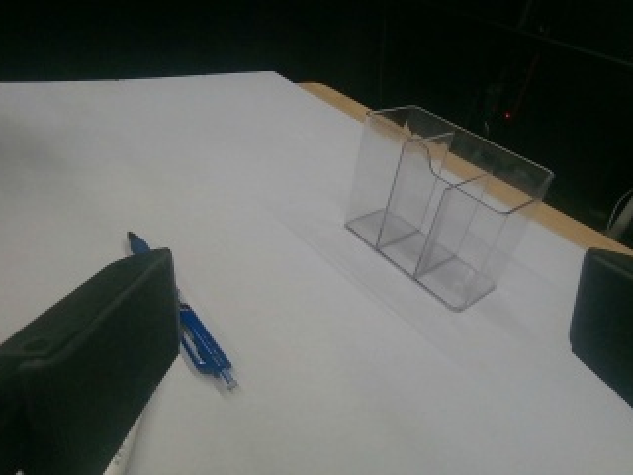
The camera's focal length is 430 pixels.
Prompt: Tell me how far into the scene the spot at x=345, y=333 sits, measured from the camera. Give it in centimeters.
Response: 27.6 cm

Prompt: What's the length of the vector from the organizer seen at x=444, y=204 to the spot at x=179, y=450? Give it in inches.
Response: 8.3 in

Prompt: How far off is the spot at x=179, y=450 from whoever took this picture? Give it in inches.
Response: 7.9 in

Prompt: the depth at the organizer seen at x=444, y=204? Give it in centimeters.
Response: 28.5 cm

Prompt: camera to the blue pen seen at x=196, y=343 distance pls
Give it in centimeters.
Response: 24.6 cm

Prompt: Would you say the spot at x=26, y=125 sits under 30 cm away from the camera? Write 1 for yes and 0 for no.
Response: 0

